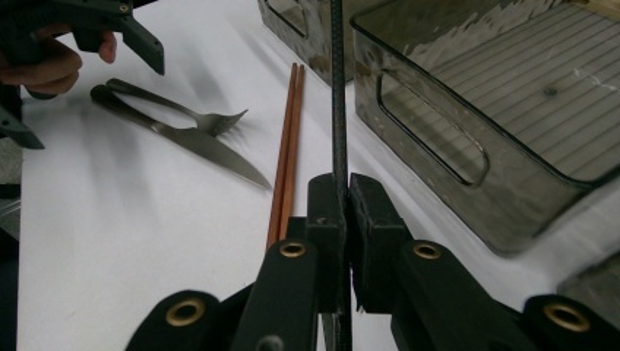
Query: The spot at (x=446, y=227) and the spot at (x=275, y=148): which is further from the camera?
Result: the spot at (x=275, y=148)
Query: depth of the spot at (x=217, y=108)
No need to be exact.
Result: 281 mm
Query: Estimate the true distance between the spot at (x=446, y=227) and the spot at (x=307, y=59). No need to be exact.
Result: 188 mm
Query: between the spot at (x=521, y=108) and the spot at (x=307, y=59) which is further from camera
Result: the spot at (x=307, y=59)
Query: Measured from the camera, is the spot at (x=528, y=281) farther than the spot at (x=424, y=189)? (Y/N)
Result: N
